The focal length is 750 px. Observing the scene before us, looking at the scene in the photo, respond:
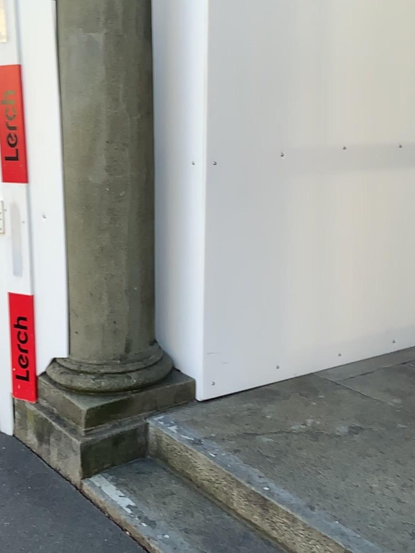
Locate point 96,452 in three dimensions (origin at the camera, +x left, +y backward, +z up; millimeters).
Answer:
(458, -3126, -726)

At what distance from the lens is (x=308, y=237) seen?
11.7 ft

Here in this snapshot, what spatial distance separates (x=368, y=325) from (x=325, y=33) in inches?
60.1

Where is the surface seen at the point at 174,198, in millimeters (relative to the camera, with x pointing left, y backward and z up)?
(150, -3374, 351)

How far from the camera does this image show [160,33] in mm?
3288

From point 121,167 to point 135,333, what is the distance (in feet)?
2.41

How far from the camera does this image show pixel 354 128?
363 cm

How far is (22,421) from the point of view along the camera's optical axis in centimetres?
348

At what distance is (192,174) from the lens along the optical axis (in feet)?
10.5

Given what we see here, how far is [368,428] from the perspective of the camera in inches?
123

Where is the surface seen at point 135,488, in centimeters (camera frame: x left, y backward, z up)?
(28, -298, -83)

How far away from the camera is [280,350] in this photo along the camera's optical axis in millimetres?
3579

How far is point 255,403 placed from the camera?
338cm

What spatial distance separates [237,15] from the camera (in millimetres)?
3143

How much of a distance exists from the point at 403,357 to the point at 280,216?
1189mm

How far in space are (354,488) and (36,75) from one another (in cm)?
204
